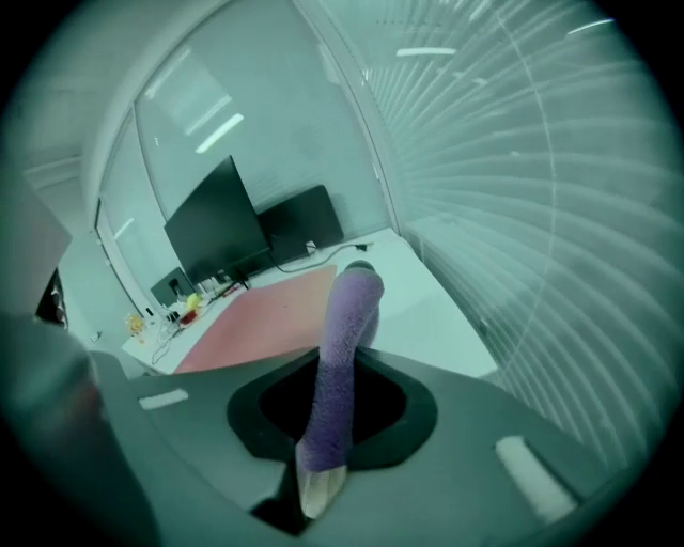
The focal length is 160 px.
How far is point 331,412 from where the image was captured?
0.075 metres

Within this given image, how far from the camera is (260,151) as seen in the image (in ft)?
1.916

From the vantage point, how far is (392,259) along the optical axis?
431 millimetres

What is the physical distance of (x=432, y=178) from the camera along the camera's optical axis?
0.311 m

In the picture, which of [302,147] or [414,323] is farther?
[302,147]

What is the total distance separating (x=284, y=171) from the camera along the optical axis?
2.050ft

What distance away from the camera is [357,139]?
0.542 m

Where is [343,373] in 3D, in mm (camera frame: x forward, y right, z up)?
(84, 2, -59)

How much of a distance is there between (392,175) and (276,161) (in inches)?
19.57

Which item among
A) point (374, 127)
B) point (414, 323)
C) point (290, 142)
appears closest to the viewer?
point (414, 323)

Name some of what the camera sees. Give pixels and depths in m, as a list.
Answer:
- cloth [353, 303]: 0.099 m

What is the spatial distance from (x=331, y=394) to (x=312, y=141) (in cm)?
77.6

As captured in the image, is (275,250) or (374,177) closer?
(374,177)

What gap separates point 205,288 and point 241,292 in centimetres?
61.6

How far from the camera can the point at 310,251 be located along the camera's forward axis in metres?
0.745

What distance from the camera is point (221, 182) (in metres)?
0.483

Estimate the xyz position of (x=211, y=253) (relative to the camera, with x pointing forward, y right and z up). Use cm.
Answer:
(63.6, -59.7, 7.9)

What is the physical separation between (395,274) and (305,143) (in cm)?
63.2
